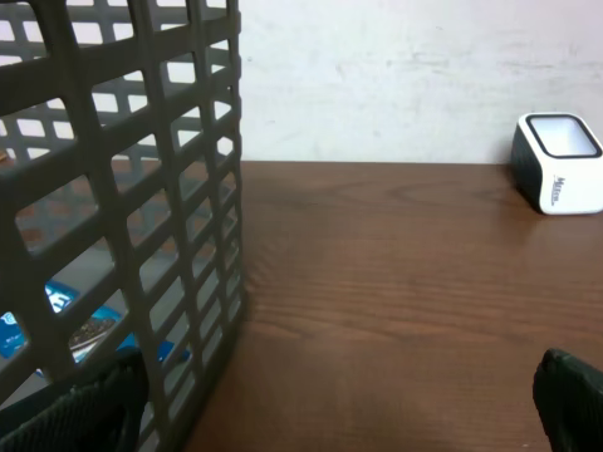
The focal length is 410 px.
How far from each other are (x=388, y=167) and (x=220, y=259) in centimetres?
38.4

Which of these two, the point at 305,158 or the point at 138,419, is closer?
the point at 138,419

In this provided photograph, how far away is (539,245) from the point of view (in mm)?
402

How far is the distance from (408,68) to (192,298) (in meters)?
0.440

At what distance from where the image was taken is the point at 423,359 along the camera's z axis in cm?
29.3

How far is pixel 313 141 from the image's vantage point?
60.0 cm

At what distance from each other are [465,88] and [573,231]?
0.234 meters

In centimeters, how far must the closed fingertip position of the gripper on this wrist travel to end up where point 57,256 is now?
8.5

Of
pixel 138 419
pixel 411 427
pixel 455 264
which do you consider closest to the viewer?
pixel 138 419

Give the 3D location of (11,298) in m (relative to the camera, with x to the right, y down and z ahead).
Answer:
(-0.073, 0.018, 0.110)

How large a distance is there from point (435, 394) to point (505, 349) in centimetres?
7.2

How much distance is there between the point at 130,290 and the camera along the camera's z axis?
16.2 cm

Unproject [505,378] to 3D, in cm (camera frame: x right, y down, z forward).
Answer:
(14.4, 10.7, 27.4)

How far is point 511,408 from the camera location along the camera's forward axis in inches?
10.01

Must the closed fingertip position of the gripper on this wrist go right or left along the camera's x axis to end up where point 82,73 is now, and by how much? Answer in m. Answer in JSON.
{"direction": "left", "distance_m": 0.068}

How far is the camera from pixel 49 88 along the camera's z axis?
0.109 m

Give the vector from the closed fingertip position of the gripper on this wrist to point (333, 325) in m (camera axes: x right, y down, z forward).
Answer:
(0.019, 0.047, 0.234)

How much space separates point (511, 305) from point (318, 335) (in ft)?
0.548

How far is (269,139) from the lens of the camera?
1.996 feet

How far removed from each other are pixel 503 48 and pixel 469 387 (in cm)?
43.3

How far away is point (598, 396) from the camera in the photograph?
68mm

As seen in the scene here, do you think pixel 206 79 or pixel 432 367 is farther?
pixel 432 367

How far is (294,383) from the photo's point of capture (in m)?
0.285

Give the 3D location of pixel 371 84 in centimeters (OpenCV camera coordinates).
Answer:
(9.5, -19.2, 54.6)

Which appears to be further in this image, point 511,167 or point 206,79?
point 511,167

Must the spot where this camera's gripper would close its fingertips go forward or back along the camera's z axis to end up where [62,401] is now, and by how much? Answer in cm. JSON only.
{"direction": "back", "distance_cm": 2.0}

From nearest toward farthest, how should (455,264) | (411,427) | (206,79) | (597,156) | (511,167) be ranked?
1. (206,79)
2. (411,427)
3. (455,264)
4. (597,156)
5. (511,167)
